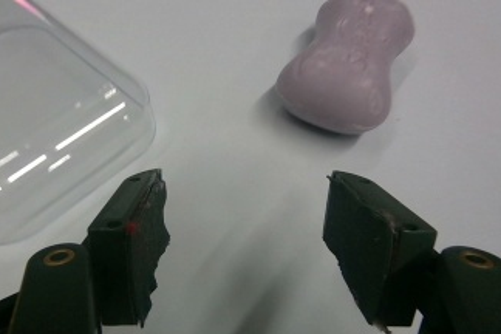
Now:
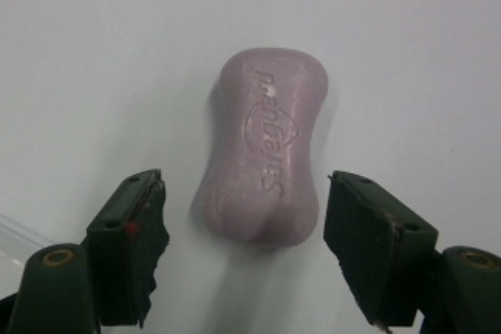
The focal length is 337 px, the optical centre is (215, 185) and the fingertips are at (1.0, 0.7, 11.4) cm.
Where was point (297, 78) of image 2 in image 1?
[393, 8]
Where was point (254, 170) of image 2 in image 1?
[342, 48]
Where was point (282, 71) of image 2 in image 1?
[381, 2]
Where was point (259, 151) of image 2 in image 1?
[349, 39]
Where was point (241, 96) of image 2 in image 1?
[343, 6]
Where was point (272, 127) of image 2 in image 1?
[365, 29]
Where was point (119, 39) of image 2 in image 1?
out of view
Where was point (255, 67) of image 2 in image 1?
out of view
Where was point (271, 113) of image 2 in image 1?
[365, 21]
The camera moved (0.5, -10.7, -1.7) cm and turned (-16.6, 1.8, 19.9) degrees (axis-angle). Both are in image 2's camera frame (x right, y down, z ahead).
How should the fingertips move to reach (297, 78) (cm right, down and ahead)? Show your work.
Match in image 1: (393, 8)
Lens distortion: small
Without the rotation = (393, 8) rotated by (16.6, -1.8, -19.9) degrees = (318, -206)
Parallax in y = -206 - 78 = -284 px
Pixels from centre = -206 - 185 = -391 px
Depth = (focal length × move down - pixels from centre × move ahead) / parallax = (337 × (-10.7) - (-391) × (-1.7)) / (-284) = (-3605.9 - 664.7) / (-284) = -4270.6 / (-284) = 15.0 cm
Right of the camera = (x - centre x) × depth / focal length = (297 - 215) × 15.0 / 337 = 3.6 cm
Down from the camera = (y - centre y) × depth / focal length = (78 - 185) × 15.0 / 337 = -4.8 cm
From the fingertips = (right, down, depth) - fingertips = (3.6, -4.8, 15.0) - (1.0, 0.7, 11.4) = (2.6, -5.5, 3.6) cm
Between the fingers? no
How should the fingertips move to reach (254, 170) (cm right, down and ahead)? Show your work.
Match in image 1: (342, 48)
Lens distortion: small
Without the rotation = (342, 48) rotated by (16.6, -1.8, -19.9) degrees = (271, -125)
Parallax in y = -125 - 170 = -295 px
Pixels from centre = -125 - 185 = -310 px
Depth = (focal length × move down - pixels from centre × move ahead) / parallax = (337 × (-10.7) - (-310) × (-1.7)) / (-295) = (-3605.9 - 527) / (-295) = -4132.9 / (-295) = 14.0 cm
Right of the camera = (x - centre x) × depth / focal length = (254 - 215) × 14.0 / 337 = 1.6 cm
Down from the camera = (y - centre y) × depth / focal length = (170 - 185) × 14.0 / 337 = -0.6 cm
From the fingertips = (right, down, depth) - fingertips = (1.6, -0.6, 14.0) - (1.0, 0.7, 11.4) = (0.6, -1.3, 2.6) cm
Between the fingers? no
